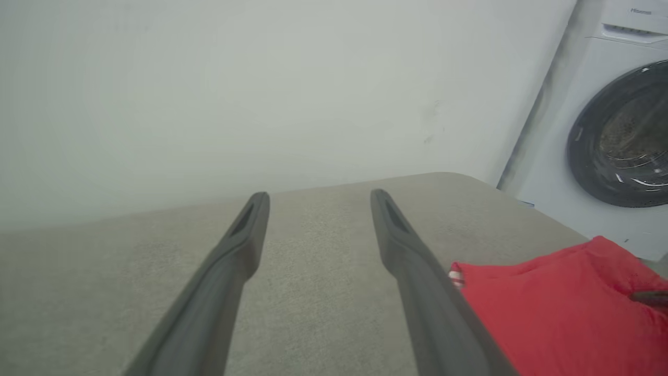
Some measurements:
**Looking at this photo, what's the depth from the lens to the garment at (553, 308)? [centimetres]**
around 26.5 cm

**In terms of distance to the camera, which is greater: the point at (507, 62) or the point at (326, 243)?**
the point at (507, 62)

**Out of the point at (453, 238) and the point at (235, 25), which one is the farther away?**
the point at (235, 25)

